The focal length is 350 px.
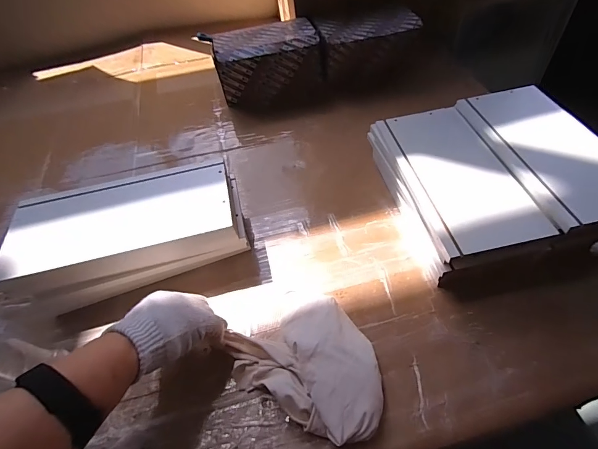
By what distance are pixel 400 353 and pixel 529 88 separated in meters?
0.52

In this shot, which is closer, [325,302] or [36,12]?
[325,302]

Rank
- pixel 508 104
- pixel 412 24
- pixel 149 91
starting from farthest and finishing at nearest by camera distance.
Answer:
pixel 149 91, pixel 412 24, pixel 508 104

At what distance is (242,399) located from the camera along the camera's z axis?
42.6cm

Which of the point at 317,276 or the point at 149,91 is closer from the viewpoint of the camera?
the point at 317,276

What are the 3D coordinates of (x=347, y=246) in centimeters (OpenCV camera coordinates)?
(7.9, 3.6, 55.2)

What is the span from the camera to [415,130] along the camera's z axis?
59.1 centimetres

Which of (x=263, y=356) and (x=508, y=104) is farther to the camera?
(x=508, y=104)

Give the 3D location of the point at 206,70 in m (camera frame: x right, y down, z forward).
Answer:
(-0.251, -0.424, 0.993)

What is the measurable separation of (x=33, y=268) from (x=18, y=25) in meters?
1.13

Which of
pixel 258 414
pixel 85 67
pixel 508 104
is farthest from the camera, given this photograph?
pixel 85 67

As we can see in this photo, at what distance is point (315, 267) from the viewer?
540mm

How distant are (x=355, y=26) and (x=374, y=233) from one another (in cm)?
54.4

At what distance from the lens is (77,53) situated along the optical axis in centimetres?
130.9

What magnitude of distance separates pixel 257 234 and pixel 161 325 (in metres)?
0.23

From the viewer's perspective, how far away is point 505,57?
1.10 metres

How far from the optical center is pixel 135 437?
393 mm

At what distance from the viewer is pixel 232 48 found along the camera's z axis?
0.78 m

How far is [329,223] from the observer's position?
59.0 cm

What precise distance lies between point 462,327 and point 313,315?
0.20m

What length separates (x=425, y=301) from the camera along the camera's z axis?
481 mm

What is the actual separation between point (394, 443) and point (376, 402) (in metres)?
0.05

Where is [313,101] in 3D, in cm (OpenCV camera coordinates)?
(4.1, -31.2, 90.4)
